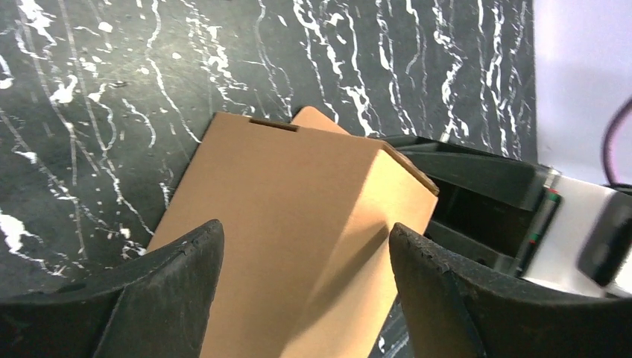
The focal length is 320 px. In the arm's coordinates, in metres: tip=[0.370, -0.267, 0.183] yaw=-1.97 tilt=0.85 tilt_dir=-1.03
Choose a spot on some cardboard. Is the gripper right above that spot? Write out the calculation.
Cardboard: at (308, 190)
Spot straight below the gripper: (291, 213)
Error right in the image: about 0.009 m
Error up in the image: about 0.010 m
Image right, in the arm's axes = (cos(yaw), sin(yaw)) = (cos(-1.97), sin(-1.97)) = (-0.389, -0.921)
Image up, in the arm's axes = (-sin(yaw), cos(yaw)) = (0.921, -0.389)
Move = error right * image right + error up * image up = 0.009 * (-0.389, -0.921) + 0.010 * (0.921, -0.389) = (0.006, -0.012) m
New position = tip + move = (0.370, -0.267) + (0.006, -0.012) = (0.376, -0.279) m
Length of the move = sqrt(0.006^2 + (-0.012)^2) = 0.013 m
Lined up (within 0.02 m)? 0.013 < 0.02, so yes
